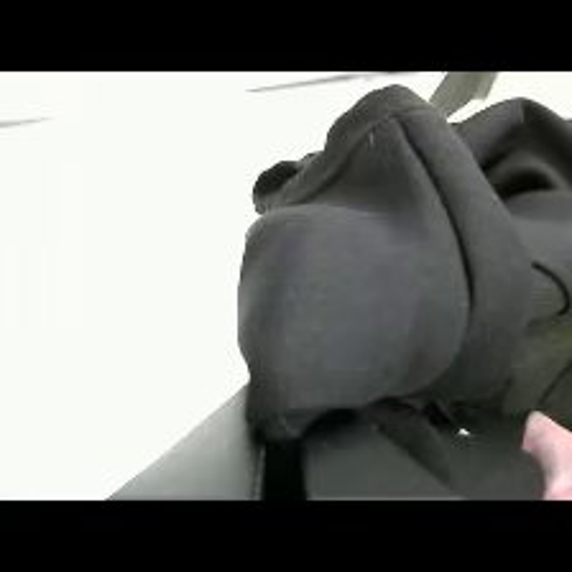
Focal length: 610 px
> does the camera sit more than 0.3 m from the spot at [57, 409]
yes
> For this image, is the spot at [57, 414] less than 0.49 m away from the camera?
no
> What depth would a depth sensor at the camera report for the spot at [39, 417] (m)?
approx. 0.647 m
